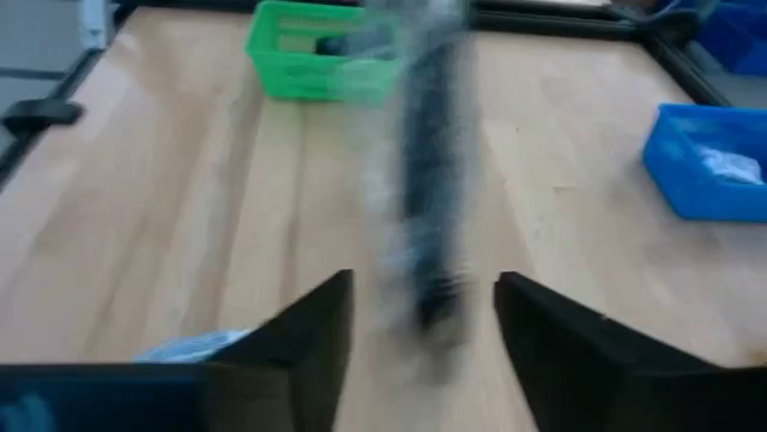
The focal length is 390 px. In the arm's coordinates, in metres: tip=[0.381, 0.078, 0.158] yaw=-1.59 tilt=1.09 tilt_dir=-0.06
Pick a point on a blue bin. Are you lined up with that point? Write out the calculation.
Blue bin: at (710, 197)
Spot straight below the gripper: (385, 427)
Gap right in the image ≈ 0.278 m
Gap up in the image ≈ 0.176 m
Image right, in the arm's axes = (cos(yaw), sin(yaw)) = (cos(-1.59), sin(-1.59)) = (-0.019, -1.000)
Image up, in the arm's axes = (-sin(yaw), cos(yaw)) = (1.000, -0.019)
Move = gap right × image right + gap up × image up = 0.278 × (-0.019, -1.000) + 0.176 × (1.000, -0.019) = (0.171, -0.281) m
Target = tip + move = (0.381, 0.078) + (0.171, -0.281) = (0.552, -0.203) m
Length of the move = √(0.171² + (-0.281)²) = 0.329 m
Lined up (within 0.02 m)? 0.329 ≥ 0.02, so no
